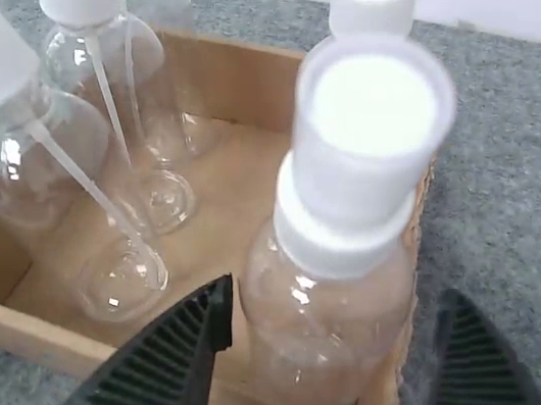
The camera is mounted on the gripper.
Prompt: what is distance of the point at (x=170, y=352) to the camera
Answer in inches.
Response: around 3.8 inches

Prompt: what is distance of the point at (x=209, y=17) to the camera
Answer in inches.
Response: around 14.0 inches

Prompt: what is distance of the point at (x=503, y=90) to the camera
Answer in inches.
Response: around 11.7 inches

